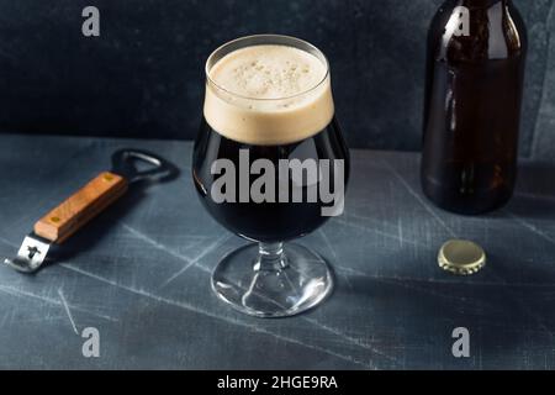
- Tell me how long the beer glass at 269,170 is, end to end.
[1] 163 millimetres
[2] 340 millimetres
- 1
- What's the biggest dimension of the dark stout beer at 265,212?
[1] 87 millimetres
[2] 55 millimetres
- 1
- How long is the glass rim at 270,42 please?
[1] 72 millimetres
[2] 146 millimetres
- 1
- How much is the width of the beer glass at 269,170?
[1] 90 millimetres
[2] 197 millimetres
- 1
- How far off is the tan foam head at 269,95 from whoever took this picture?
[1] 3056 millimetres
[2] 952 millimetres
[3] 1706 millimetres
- 2
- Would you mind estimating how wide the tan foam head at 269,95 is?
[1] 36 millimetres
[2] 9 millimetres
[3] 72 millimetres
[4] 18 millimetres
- 3
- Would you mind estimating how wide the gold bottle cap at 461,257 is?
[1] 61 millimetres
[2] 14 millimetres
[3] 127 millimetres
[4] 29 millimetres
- 4
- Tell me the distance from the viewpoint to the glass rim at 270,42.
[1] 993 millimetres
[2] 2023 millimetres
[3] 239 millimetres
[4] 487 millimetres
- 1
